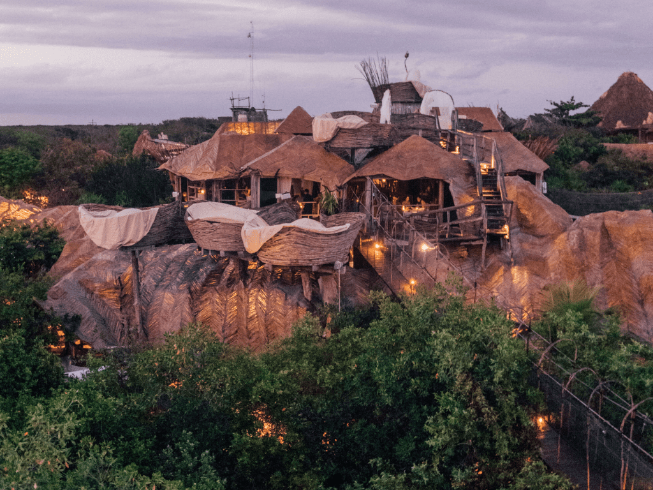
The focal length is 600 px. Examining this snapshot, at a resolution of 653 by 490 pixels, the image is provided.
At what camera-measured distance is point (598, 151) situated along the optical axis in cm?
3169

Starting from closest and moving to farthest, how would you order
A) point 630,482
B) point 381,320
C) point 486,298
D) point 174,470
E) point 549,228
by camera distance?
point 630,482 < point 174,470 < point 381,320 < point 486,298 < point 549,228

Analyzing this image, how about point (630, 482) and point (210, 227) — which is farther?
point (210, 227)

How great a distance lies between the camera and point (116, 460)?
7.89 meters

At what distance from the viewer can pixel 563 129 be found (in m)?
34.8

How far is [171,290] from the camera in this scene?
18266mm

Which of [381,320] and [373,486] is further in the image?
[381,320]

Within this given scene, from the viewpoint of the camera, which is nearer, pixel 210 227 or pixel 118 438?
pixel 118 438

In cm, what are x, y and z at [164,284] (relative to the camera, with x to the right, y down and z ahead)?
(-508, 125, 1869)

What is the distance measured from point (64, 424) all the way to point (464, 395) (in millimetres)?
5402

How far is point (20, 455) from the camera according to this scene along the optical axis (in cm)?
808

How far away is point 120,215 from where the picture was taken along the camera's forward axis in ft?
52.3

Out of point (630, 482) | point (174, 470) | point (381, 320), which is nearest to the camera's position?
point (630, 482)

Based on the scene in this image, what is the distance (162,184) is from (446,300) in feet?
70.3

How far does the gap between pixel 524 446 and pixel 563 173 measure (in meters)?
23.1

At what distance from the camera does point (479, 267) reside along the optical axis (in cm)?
1612

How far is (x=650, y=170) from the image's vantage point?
3000 centimetres

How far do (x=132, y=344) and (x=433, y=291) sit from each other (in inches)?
346

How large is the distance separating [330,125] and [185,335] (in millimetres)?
10054

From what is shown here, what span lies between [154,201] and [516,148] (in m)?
16.5

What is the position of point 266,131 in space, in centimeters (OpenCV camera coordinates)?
(-260, -489, 2580)

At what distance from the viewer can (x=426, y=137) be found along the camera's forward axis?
21.5 m

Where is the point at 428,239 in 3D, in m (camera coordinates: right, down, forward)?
(2.84, -0.15, 16.59)
